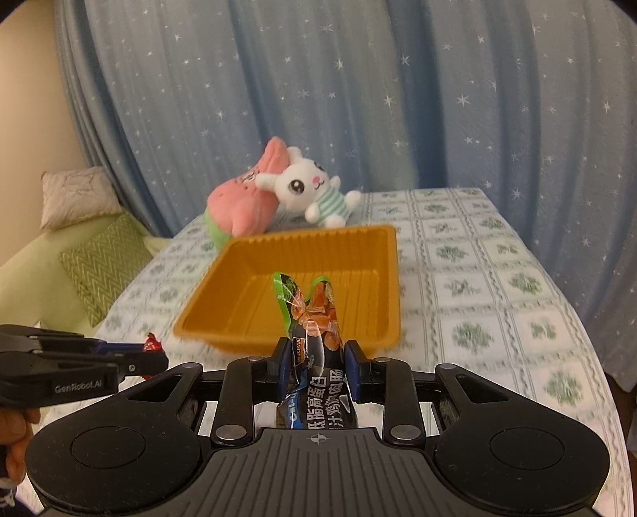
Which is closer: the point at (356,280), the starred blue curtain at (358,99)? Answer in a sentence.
Pretty sure it's the point at (356,280).
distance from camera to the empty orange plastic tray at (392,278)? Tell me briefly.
Roughly 33.9cm.
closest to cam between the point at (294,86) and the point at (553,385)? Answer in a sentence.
The point at (553,385) is nearer the lens.
